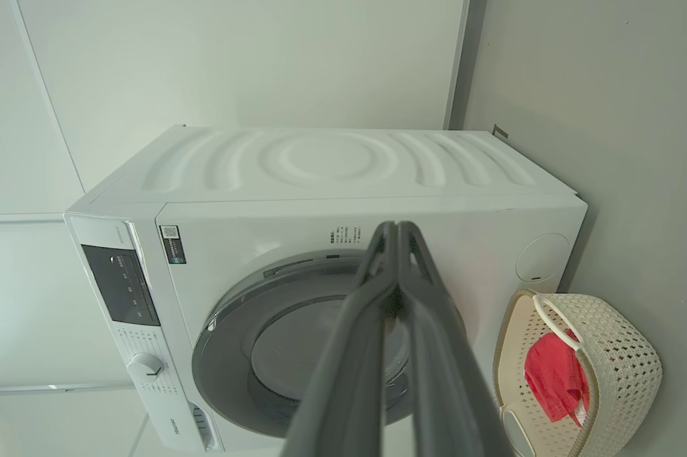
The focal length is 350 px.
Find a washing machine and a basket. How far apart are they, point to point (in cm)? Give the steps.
Washing machine: pixel (221, 230), depth ~ 49.5 cm
Basket: pixel (614, 352), depth ~ 45.8 cm
Offset in the image plane ~ 56.4 cm
Depth offset = 49.5 - 45.8 = 3.7 cm
Distance = sqrt(offset in the image plane**2 + depth offset**2) = sqrt(56.4**2 + 3.7**2) = 56.5 cm
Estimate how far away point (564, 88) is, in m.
0.671
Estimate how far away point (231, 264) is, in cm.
52.0
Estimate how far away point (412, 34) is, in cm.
89.9
